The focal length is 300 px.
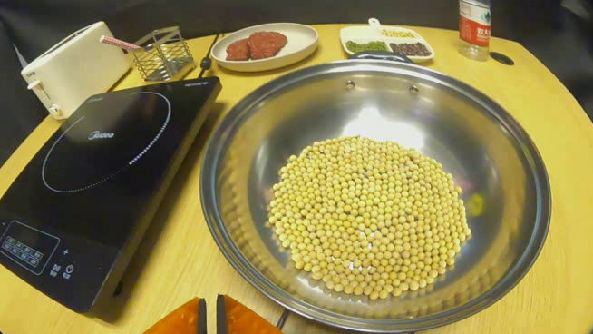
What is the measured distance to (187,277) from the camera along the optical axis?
0.230 m

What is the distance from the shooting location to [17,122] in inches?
27.43

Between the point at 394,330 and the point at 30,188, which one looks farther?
the point at 30,188

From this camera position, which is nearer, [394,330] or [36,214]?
[394,330]

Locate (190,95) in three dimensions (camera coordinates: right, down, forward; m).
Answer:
(-0.131, -0.106, 0.347)

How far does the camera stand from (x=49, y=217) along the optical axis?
207 millimetres

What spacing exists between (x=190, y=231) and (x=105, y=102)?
11.15 inches

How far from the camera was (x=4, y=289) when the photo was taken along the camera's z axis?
0.610 feet

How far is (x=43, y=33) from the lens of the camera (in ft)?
1.773

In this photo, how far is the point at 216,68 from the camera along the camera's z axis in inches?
19.76

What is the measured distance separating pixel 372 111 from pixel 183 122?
8.40 inches

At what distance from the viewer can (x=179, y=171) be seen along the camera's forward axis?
0.322 meters

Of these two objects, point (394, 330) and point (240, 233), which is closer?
point (394, 330)

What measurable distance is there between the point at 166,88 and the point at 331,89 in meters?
0.229

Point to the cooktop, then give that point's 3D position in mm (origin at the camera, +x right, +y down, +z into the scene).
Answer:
(99, 189), at (-192, 24, 237)

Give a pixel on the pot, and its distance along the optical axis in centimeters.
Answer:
[375,192], 25.9 centimeters

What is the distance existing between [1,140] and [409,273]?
127.9 centimetres

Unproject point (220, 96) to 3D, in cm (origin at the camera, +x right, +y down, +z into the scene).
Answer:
(-11.2, -12.5, 42.8)

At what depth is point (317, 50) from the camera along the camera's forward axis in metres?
0.511
